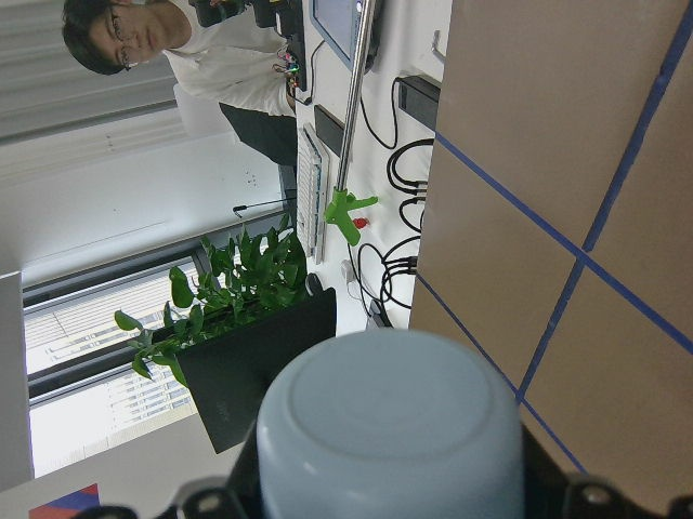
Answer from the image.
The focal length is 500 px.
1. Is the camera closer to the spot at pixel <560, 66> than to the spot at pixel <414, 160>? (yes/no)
yes
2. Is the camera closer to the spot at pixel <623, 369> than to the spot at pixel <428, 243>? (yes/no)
yes
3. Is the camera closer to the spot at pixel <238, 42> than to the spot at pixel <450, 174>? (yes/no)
no
